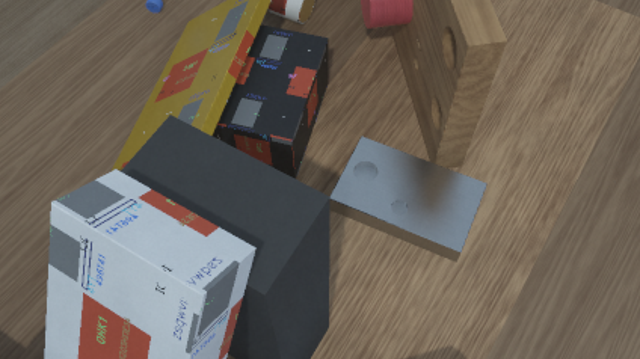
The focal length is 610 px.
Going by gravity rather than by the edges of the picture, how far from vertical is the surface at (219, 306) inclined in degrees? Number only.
0
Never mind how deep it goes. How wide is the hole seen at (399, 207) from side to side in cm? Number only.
1.3
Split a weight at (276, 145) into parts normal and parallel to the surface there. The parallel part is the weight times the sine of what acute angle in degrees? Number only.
89
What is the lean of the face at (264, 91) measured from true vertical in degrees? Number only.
90
